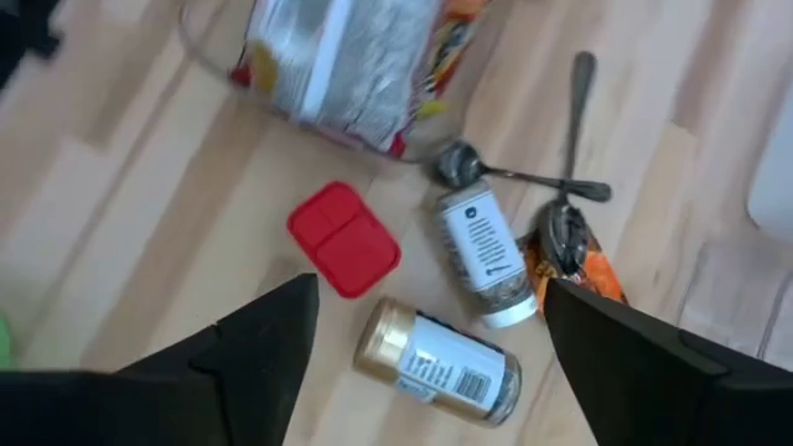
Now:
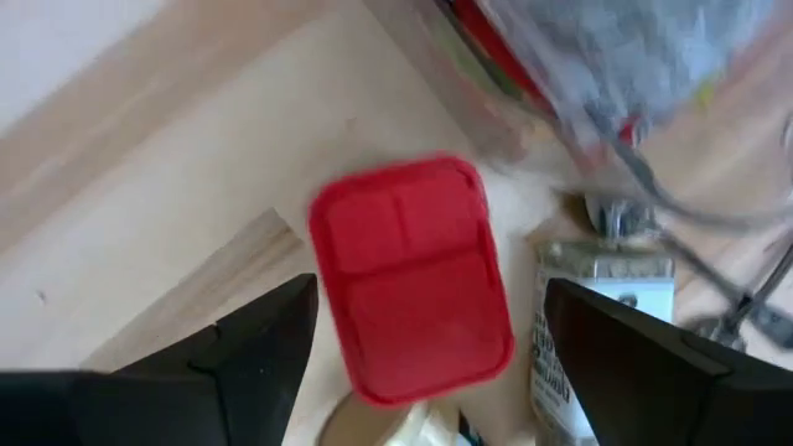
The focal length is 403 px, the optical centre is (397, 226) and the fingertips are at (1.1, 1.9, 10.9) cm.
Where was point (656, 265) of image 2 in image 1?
[478, 187]
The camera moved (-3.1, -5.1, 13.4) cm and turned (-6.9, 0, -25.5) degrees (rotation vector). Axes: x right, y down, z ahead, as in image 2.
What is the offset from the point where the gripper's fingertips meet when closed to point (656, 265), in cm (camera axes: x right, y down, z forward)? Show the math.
Match in image 1: (478, 187)
Lens distortion: small
With the camera's turn undone = (478, 187) rotated by (6.9, 0, 25.5) degrees = (499, 178)
Shift in x = 499 − 656 = -157 px
Pixels from centre = 499 − 397 = 102 px
Depth = (focal length × move right − pixels from centre × move ahead) / shift = (403 × (-3.1) − 102 × 13.4) / (-157) = (-1249.3 − 1366.8) / (-157) = -2616.1 / (-157) = 16.7 cm
Right of the camera = (x − centre x) × depth / focal length = (656 − 397) × 16.7 / 403 = 10.7 cm
Down from the camera = (y − centre y) × depth / focal length = (265 − 226) × 16.7 / 403 = 1.6 cm
From the fingertips = (right, down, depth) − fingertips = (10.7, 1.6, 16.7) − (1.1, 1.9, 10.9) = (9.6, -0.3, 5.8) cm
Would closing now pinch that exact spot? no
